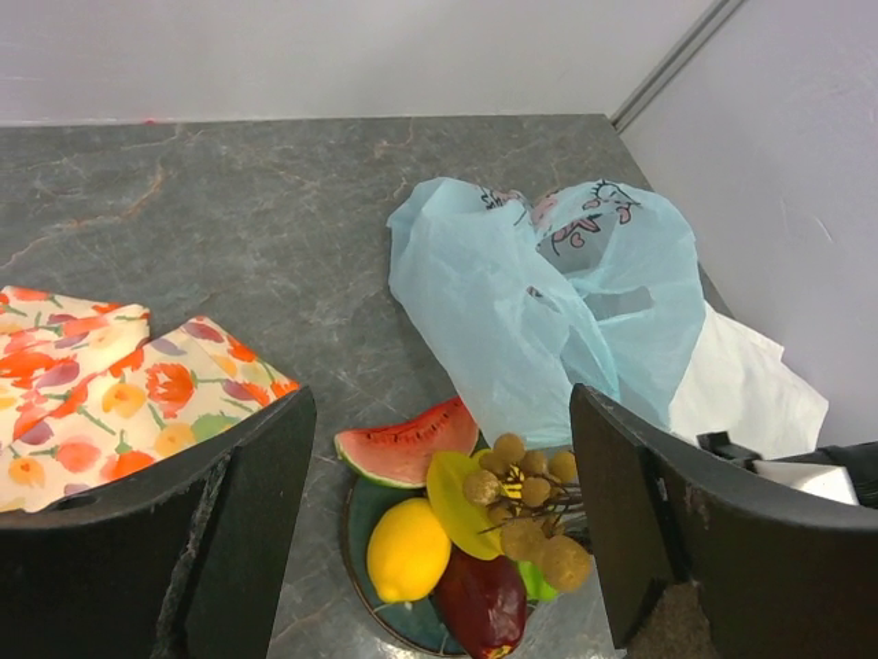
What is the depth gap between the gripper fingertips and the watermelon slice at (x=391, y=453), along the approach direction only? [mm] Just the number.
138
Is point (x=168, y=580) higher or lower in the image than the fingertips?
Lower
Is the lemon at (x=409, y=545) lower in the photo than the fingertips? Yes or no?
Yes
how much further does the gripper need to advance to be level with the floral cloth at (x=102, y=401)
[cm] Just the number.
14.1
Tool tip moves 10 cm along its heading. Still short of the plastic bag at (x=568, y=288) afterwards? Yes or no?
Yes
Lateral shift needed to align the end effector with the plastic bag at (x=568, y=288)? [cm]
right by 11.2
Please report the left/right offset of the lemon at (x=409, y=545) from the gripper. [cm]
left by 2.8
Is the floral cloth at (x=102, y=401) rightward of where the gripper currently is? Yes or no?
No
